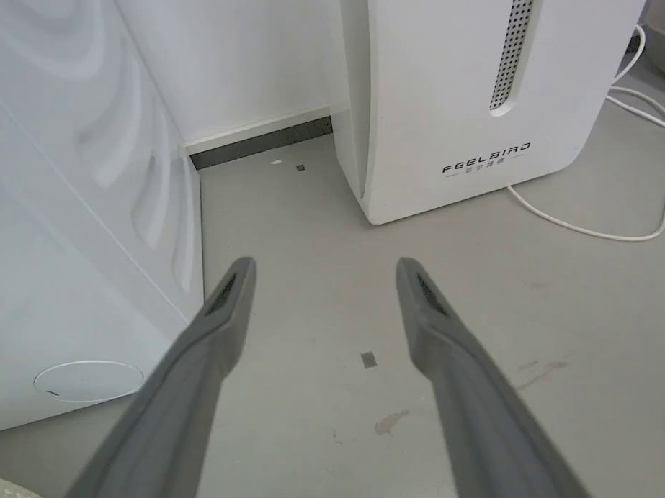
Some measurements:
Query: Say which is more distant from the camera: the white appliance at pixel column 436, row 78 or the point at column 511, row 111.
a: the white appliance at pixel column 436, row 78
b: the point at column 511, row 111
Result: b
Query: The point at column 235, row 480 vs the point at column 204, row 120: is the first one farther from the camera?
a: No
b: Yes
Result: a
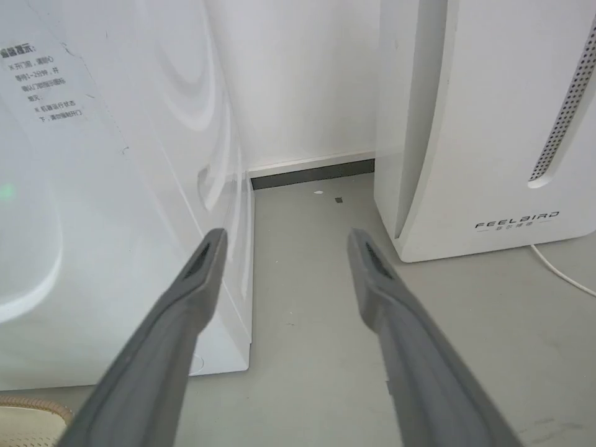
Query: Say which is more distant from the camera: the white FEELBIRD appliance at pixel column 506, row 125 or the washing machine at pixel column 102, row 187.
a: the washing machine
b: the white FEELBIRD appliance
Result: b
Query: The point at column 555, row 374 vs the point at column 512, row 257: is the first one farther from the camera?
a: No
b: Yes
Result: a
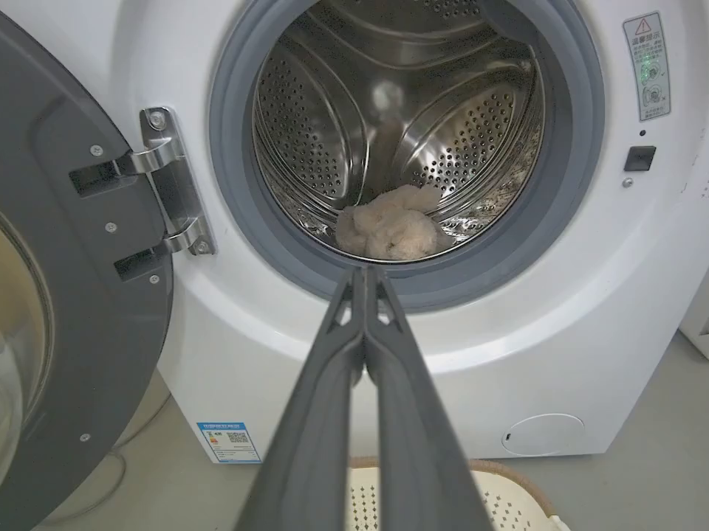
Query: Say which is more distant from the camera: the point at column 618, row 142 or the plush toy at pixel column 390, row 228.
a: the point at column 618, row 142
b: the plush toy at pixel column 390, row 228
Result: b
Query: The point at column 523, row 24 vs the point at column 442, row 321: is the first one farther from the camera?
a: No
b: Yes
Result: a
